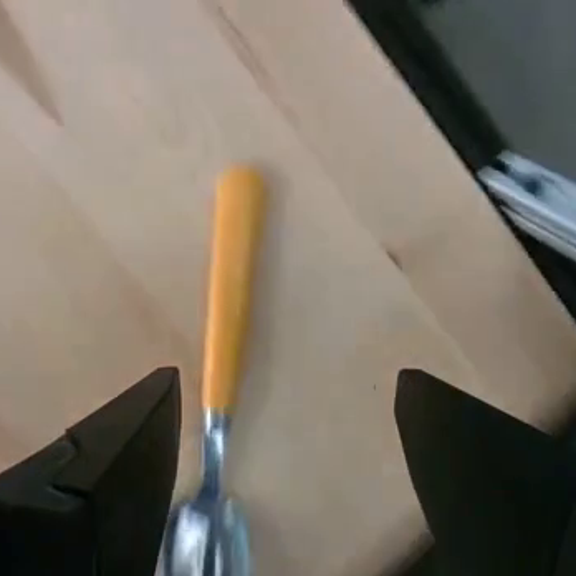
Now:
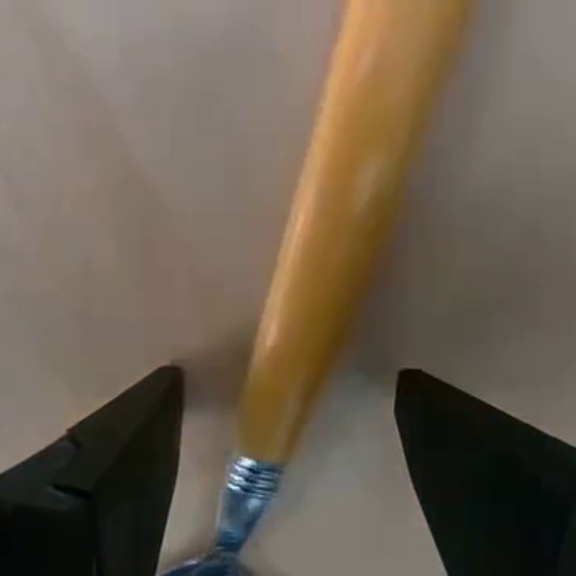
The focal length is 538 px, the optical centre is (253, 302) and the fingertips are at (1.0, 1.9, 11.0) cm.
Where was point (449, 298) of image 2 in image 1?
[299, 315]
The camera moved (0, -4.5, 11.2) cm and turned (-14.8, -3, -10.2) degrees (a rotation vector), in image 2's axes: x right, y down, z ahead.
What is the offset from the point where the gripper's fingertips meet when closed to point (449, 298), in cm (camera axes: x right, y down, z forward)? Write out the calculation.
In image 1: (299, 315)
Lens distortion: small
Without the rotation = (299, 315) rotated by (14.8, 3, 10.2) degrees = (339, 185)
Parallax in y = 185 - 298 = -113 px
Pixels from centre = 185 - 302 = -117 px
Depth = (focal length × move down - pixels from centre × move ahead) / parallax = (538 × (-4.5) - (-117) × 11.2) / (-113) = (-2421 - (-1310.4)) / (-113) = -1110.6 / (-113) = 9.8 cm
Right of the camera = (x - centre x) × depth / focal length = (449 - 253) × 9.8 / 538 = 3.6 cm
Down from the camera = (y - centre y) × depth / focal length = (298 - 302) × 9.8 / 538 = -0.1 cm
Offset = (right, down, depth) - fingertips = (3.6, -0.1, 9.8) - (1.0, 1.9, 11.0) = (2.6, -2.0, -1.2) cm
Would the fingertips close on that exact spot? no
